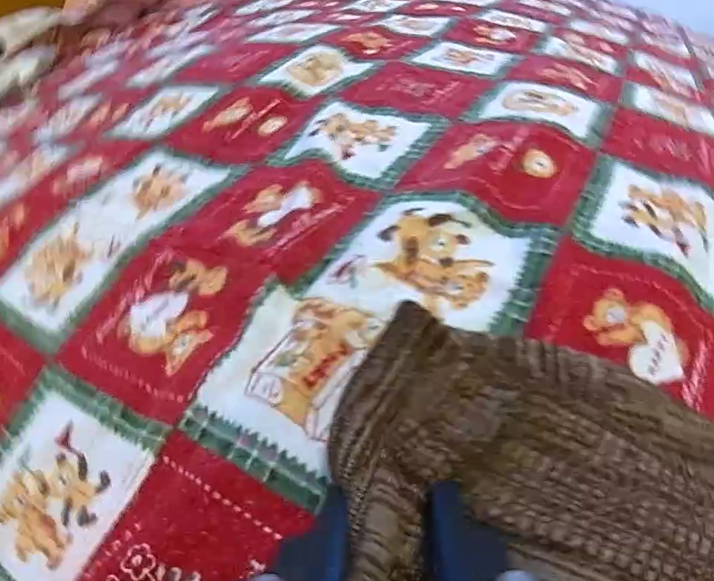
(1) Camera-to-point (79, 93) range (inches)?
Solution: 18.2 inches.
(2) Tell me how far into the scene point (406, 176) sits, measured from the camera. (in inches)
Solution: 9.3 inches.
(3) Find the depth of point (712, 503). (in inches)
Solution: 3.7 inches.
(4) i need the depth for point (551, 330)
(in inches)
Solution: 6.0 inches.
